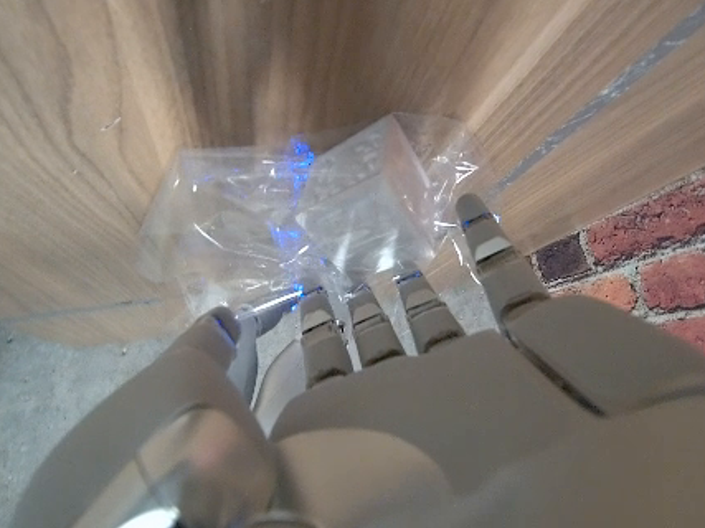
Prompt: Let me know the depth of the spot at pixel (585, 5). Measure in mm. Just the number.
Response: 140

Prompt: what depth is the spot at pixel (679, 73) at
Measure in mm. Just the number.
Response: 192

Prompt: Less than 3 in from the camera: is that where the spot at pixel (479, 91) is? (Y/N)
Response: N

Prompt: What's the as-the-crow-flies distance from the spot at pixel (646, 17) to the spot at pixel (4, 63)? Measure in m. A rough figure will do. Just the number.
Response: 0.23

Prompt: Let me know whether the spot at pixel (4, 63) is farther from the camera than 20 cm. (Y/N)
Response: N

